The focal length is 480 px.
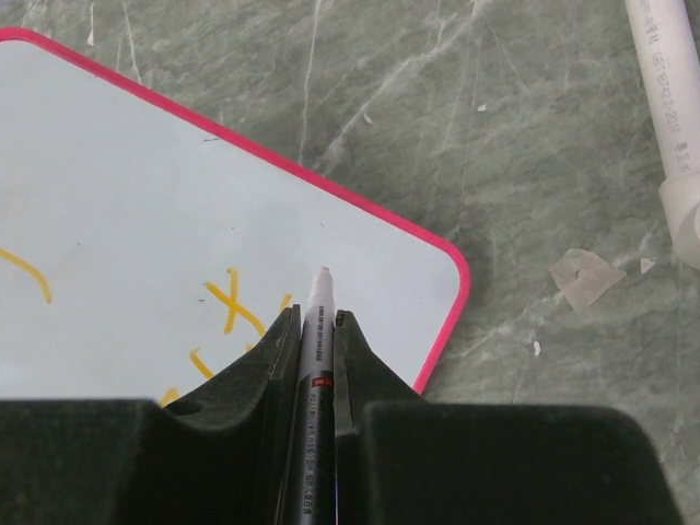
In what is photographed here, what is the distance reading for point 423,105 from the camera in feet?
1.053

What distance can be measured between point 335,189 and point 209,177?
0.061 m

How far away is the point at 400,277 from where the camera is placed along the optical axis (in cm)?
24.5

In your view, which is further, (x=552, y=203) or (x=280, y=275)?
(x=552, y=203)

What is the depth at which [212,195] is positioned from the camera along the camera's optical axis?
228mm

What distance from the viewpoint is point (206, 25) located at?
398 millimetres

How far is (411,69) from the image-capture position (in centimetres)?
32.8

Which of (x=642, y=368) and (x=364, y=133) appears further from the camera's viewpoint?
(x=364, y=133)

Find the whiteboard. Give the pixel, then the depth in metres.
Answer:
(139, 197), 0.225 metres

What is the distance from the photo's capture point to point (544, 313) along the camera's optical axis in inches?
10.94

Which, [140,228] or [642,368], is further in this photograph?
[642,368]

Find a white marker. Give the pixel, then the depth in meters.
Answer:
[316,329], 0.118 meters

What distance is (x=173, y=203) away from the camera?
0.227m

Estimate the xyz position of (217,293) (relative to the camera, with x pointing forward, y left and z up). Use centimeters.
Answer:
(23.7, 6.7, -1.6)

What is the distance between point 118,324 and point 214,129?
0.108 metres

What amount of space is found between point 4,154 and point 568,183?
29.8 centimetres

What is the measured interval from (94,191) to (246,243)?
0.076 m

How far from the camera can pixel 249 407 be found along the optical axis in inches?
2.82

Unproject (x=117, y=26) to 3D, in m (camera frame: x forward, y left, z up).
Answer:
(0.436, 0.219, 0.222)
